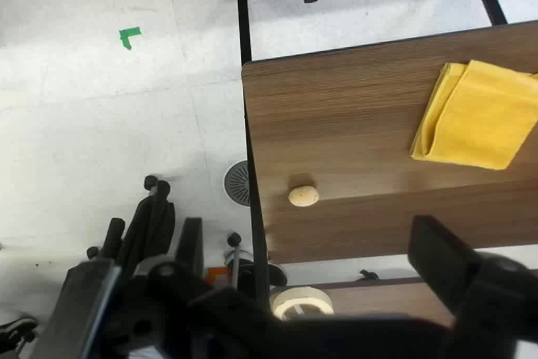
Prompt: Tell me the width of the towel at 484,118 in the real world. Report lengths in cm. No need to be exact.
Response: 19

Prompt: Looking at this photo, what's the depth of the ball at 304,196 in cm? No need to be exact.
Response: 75

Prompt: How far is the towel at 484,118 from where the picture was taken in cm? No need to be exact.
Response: 65

